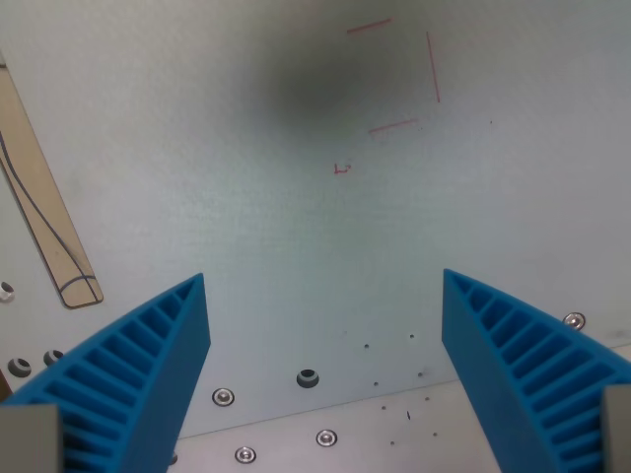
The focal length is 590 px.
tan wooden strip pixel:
x=39, y=198
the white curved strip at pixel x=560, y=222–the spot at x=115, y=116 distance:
White curved strip not visible
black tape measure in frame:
No
